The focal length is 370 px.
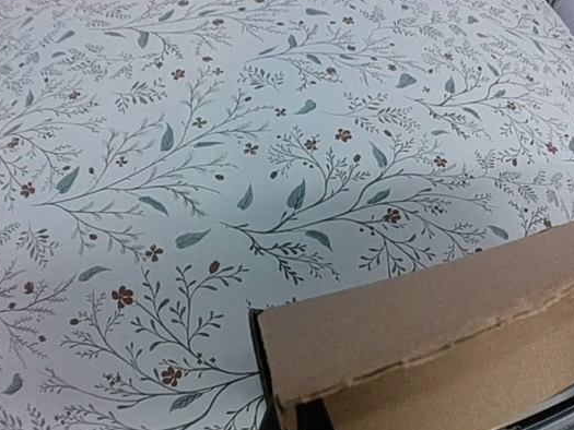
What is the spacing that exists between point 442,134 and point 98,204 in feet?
1.17

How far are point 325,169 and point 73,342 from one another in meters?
0.27

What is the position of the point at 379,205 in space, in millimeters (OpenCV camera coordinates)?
(85, -9, 334)

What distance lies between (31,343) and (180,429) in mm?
152

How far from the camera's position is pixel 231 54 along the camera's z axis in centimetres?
40.7

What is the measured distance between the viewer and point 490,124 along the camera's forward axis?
1.276ft

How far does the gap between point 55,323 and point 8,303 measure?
59 mm

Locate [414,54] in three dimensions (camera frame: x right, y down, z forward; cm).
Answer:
(16.3, -20.7, 42.9)

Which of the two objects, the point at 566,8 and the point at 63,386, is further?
the point at 566,8

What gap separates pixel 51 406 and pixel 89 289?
4.28 inches

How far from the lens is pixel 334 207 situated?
330 millimetres

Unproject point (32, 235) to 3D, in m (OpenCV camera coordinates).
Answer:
(-0.245, 0.020, 0.301)

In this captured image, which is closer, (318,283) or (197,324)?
(197,324)

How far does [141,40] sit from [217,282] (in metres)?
0.33

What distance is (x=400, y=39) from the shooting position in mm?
440

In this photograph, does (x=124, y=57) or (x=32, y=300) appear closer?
(x=32, y=300)

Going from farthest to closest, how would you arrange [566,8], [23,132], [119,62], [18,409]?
[566,8], [119,62], [23,132], [18,409]

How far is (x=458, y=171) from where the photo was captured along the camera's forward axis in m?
0.36

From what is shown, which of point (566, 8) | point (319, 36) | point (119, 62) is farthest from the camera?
point (566, 8)

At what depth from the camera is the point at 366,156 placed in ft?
1.17

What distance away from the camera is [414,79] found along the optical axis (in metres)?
0.41

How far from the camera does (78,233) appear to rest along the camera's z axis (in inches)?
12.04

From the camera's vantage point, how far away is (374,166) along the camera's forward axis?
1.154 ft
